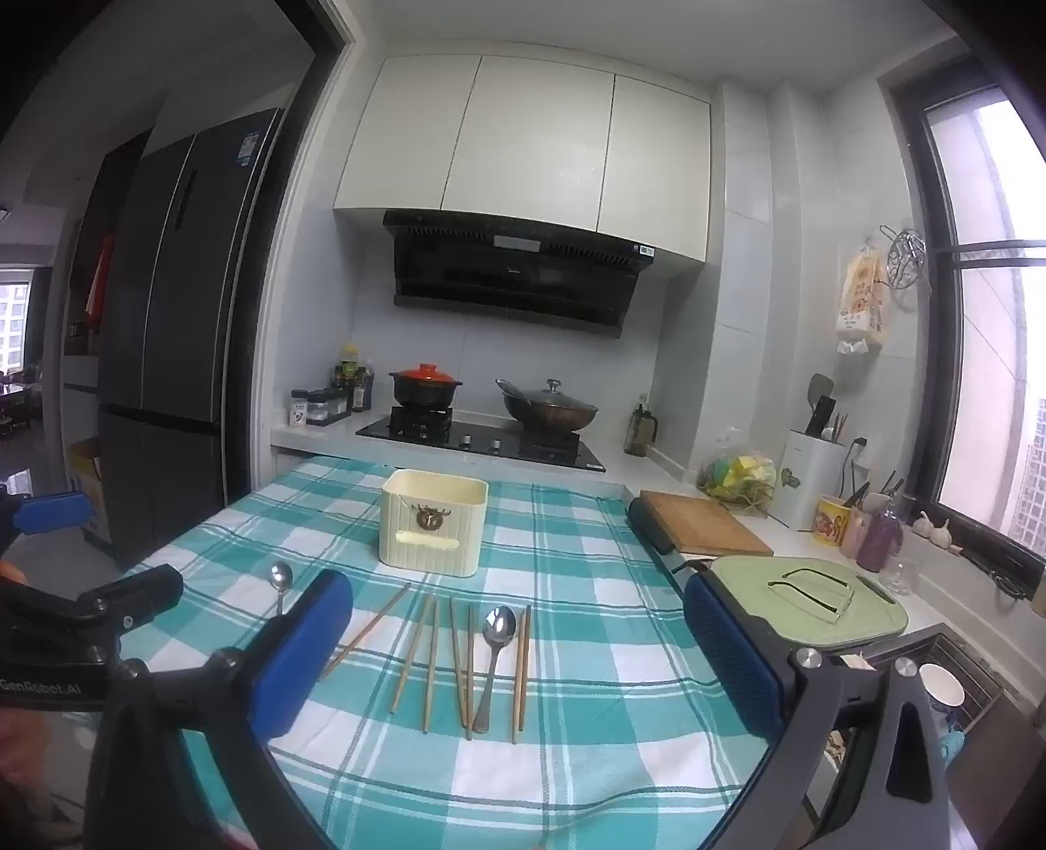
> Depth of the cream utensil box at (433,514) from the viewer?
560mm
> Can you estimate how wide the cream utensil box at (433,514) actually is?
152mm
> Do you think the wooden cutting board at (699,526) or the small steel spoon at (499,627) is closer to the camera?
the small steel spoon
